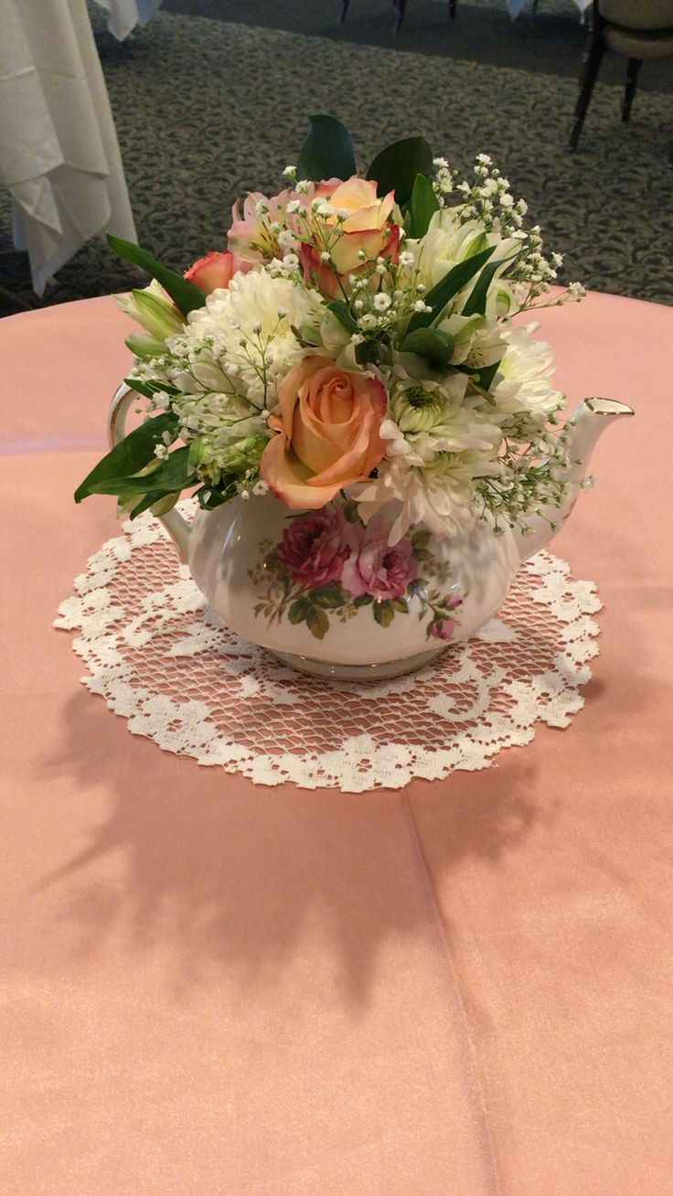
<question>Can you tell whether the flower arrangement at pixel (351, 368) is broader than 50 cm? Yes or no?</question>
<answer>no</answer>
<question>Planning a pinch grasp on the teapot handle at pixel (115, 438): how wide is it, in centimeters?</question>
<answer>roughly 4.3 cm</answer>
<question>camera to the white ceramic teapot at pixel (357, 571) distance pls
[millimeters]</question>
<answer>The camera is 752 mm from the white ceramic teapot at pixel (357, 571).</answer>
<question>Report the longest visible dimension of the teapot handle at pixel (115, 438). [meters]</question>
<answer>0.089 m end to end.</answer>
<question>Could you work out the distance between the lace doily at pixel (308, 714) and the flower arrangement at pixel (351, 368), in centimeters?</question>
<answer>About 19.8 cm.</answer>
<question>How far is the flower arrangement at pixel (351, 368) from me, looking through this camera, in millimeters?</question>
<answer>About 687 mm.</answer>
